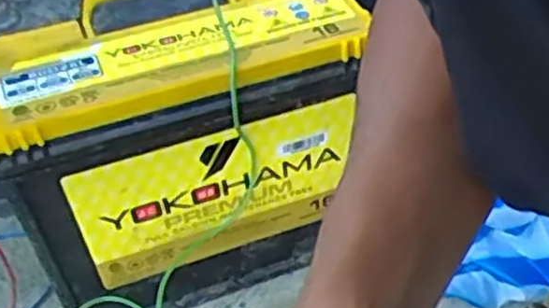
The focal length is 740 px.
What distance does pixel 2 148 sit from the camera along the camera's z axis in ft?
1.482

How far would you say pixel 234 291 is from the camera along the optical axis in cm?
59.5

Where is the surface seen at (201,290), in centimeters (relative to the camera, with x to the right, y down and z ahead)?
(-5.7, 10.8, 58.2)

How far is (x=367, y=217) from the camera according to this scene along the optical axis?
286 millimetres

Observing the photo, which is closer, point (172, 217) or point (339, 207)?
point (339, 207)

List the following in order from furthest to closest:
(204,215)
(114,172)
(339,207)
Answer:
(204,215)
(114,172)
(339,207)

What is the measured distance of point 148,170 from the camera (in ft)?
1.600

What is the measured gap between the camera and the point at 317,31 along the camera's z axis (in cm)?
49.5

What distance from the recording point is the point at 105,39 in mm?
512

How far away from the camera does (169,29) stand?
1.654 feet

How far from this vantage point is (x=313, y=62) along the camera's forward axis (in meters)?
0.485

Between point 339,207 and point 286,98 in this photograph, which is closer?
point 339,207

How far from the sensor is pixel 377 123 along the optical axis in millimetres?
325

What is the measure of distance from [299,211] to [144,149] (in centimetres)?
13.9

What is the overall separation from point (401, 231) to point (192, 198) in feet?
0.844

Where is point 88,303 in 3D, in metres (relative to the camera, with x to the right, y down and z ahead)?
(-0.137, 0.112, 0.556)

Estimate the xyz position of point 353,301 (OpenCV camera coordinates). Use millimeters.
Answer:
(29, 53, 262)

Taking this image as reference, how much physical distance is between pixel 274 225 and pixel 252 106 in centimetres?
11.9

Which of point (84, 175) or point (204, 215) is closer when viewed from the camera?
point (84, 175)

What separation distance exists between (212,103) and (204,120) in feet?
0.044

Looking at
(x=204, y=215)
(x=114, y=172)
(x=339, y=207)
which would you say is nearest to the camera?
(x=339, y=207)

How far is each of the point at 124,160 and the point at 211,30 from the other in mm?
105

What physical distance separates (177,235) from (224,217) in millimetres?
36
